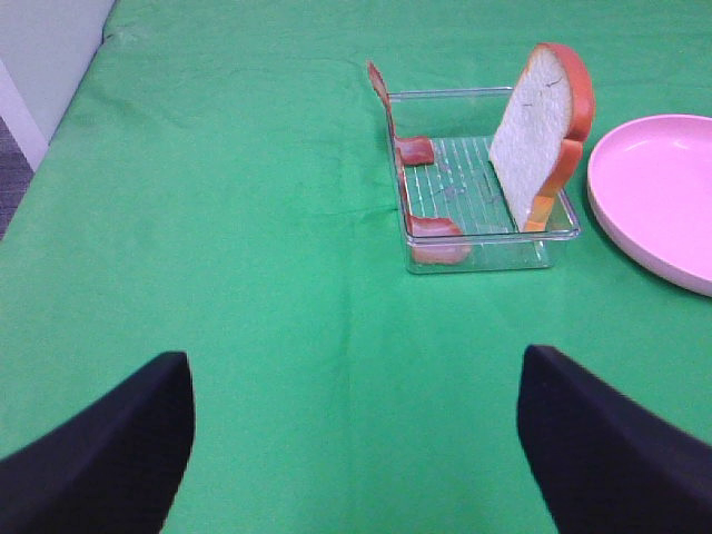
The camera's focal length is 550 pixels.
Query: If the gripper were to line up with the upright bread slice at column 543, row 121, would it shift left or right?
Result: For the upright bread slice at column 543, row 121, it's right.
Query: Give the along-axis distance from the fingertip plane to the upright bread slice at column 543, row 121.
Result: Approximately 0.326 m.
